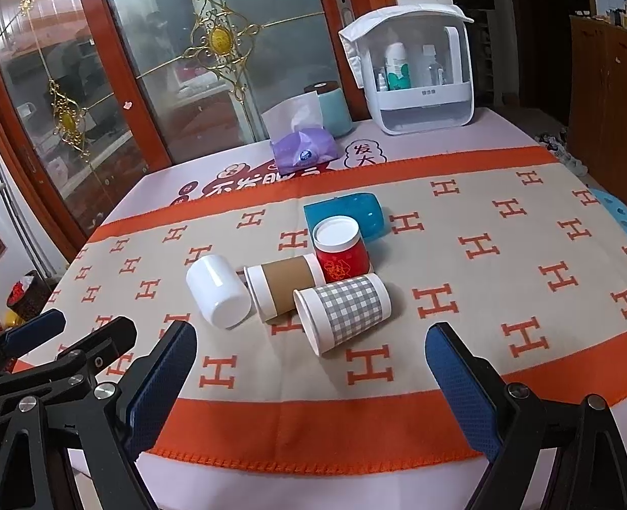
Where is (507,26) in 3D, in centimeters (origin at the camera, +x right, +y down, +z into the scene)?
(199.1, -230.4, 203.3)

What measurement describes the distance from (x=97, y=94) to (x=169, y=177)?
48.0 centimetres

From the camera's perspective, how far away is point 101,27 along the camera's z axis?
582 millimetres

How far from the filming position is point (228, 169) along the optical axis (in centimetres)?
76.4

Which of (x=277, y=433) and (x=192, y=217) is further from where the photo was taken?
(x=192, y=217)

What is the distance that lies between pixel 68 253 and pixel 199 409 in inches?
55.82

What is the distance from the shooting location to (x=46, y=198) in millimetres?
1026

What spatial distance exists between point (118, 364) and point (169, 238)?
0.29 metres

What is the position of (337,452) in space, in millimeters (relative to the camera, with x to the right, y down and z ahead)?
(22, 181, 242)

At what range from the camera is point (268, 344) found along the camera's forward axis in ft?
1.15

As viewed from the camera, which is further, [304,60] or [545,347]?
[304,60]

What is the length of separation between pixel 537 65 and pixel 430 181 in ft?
10.70

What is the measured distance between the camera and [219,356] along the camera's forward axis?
1.152ft

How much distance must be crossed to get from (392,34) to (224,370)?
706 millimetres

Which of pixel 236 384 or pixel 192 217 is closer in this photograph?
pixel 236 384

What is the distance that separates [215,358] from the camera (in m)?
0.35

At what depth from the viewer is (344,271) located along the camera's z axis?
1.162ft

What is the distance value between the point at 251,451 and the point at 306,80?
0.87m

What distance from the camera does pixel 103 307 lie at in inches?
18.54

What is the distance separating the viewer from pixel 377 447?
23.7 centimetres

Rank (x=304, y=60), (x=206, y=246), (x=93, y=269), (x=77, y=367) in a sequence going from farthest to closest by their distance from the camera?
(x=304, y=60) > (x=93, y=269) > (x=206, y=246) > (x=77, y=367)

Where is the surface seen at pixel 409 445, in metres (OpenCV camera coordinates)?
(0.086, 0.171, 0.231)

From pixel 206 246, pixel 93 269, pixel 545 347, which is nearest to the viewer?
pixel 545 347
